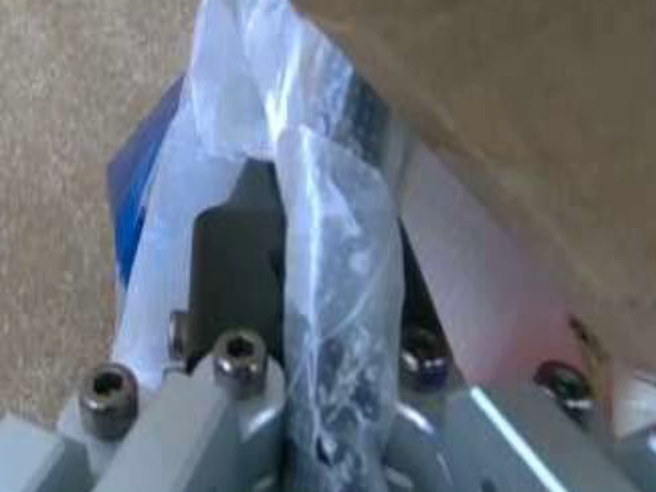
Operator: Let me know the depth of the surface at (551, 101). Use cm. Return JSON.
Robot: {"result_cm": 8.0}
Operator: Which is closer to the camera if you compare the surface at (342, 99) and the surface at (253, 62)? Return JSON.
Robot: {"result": "surface at (342, 99)"}
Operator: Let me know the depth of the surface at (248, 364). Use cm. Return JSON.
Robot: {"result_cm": 9.4}
